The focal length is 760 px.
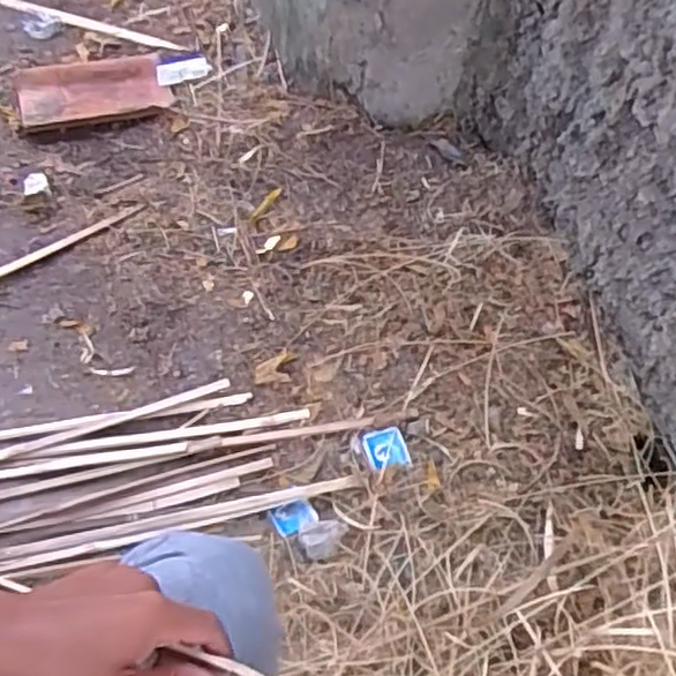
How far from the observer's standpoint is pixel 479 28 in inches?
53.34

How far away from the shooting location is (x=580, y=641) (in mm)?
897

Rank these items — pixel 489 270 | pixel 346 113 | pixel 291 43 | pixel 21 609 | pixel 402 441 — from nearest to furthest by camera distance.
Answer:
pixel 21 609 < pixel 402 441 < pixel 489 270 < pixel 346 113 < pixel 291 43

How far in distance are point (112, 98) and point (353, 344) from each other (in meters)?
0.731

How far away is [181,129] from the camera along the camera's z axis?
57.59 inches

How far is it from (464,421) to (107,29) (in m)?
1.193

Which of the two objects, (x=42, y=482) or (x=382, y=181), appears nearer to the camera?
(x=42, y=482)

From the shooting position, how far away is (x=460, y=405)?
3.814ft

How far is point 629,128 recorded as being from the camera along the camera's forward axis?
112.0 centimetres

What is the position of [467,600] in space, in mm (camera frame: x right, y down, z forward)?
(163, 330, 973)

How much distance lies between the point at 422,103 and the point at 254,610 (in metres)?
1.137

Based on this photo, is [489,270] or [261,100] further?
[261,100]

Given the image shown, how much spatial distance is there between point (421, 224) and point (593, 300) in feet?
1.022

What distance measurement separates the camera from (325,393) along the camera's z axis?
1.177 metres

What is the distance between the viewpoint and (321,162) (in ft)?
4.595

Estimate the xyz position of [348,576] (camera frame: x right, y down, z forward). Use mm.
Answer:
(14, 315, 1018)

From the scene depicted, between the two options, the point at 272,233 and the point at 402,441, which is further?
the point at 272,233

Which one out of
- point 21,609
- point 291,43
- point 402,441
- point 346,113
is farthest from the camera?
point 291,43

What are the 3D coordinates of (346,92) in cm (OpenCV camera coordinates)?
(1.6, -45.9, 142.2)

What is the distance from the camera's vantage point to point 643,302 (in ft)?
3.831

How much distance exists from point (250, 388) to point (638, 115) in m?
0.695

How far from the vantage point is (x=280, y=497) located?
1.087 m

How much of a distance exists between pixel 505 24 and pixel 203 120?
1.928 feet
